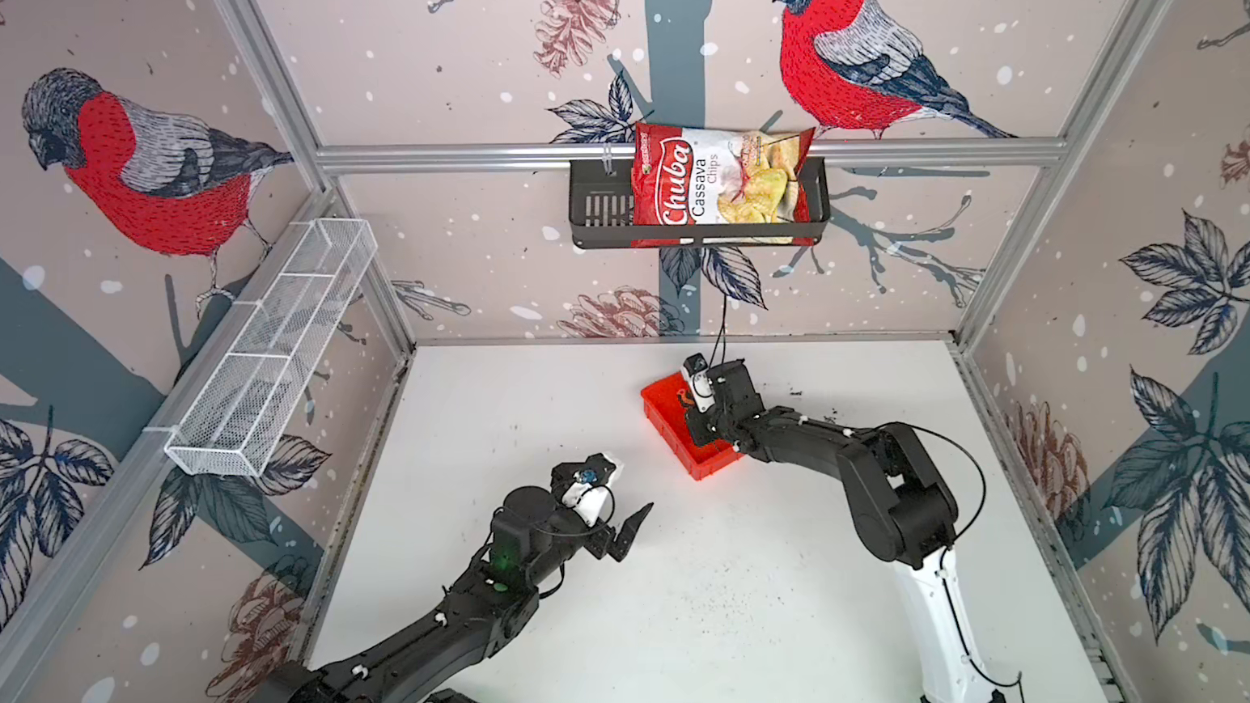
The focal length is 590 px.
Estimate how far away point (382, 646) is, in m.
0.513
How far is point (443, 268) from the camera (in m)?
1.133
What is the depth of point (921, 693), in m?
0.686
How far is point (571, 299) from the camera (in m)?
1.204
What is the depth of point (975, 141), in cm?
94.5
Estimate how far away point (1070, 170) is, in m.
0.956
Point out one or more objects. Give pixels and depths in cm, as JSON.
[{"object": "red cassava chips bag", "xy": [683, 175], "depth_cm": 89.1}]
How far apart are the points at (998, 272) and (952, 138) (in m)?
0.309
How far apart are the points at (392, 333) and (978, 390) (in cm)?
120.9
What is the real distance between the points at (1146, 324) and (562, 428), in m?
0.904
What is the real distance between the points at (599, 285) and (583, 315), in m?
0.087
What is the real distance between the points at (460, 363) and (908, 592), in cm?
95.4
